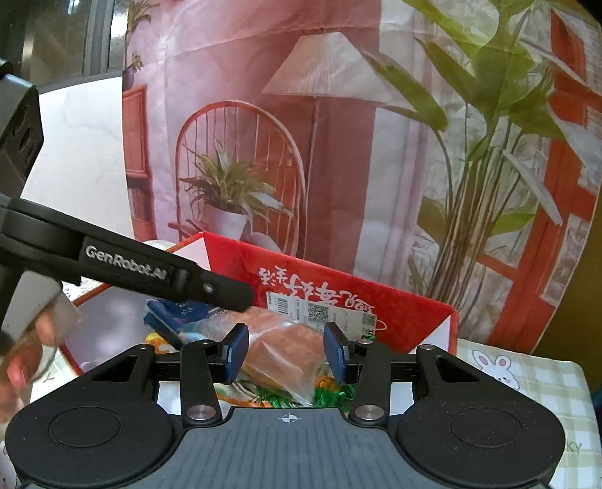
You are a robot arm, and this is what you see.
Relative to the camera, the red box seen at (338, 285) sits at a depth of 28.6 centimetres.
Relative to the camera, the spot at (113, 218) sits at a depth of 100.7 centimetres.
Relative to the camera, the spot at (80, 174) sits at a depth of 86.1 centimetres.
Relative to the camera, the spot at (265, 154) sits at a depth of 55.3 centimetres.
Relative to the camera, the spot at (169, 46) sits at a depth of 58.0 centimetres.
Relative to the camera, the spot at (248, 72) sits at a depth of 50.3 centimetres.
